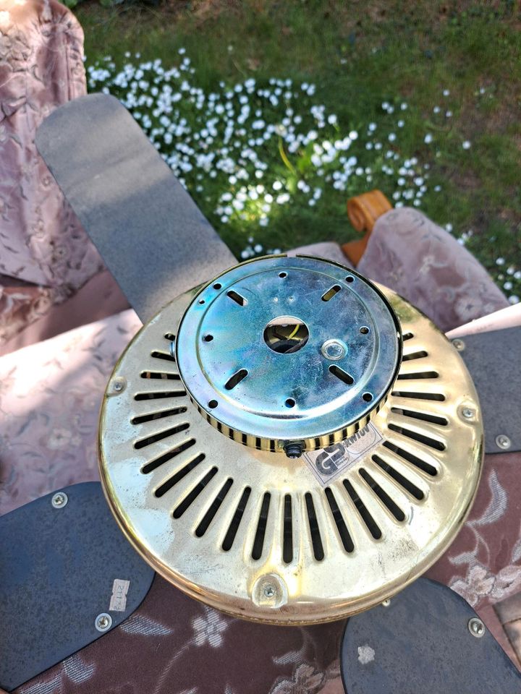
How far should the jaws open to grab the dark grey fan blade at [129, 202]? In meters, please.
roughly 0.097 m
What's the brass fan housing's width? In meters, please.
roughly 0.270 m
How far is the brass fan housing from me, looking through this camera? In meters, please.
roughly 0.599 m
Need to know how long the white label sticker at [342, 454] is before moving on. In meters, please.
roughly 0.056 m
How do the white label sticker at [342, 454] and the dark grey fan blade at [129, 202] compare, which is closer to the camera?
the white label sticker
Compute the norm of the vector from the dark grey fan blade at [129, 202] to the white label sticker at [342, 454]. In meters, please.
roughly 0.337 m
